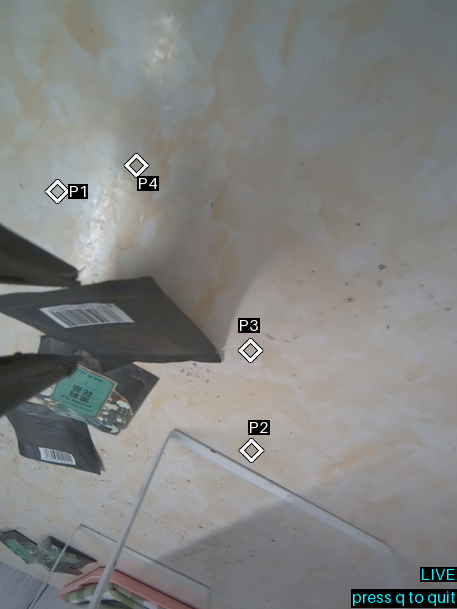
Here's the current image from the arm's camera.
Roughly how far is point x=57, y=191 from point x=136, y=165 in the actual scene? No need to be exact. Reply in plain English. In the real scene, point x=57, y=191 and point x=136, y=165 are separated by 43 mm, point to point.
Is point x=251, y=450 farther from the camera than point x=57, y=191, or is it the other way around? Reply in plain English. Of the pair point x=251, y=450 and point x=57, y=191, the one farther out is point x=251, y=450.
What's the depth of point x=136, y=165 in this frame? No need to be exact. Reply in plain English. Point x=136, y=165 has a depth from the camera of 114 mm.
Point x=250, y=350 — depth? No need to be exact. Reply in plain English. The camera's distance to point x=250, y=350 comes out to 150 mm.
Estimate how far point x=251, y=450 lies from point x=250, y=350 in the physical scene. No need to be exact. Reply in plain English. The vector from point x=250, y=350 to point x=251, y=450 has a length of 93 mm.
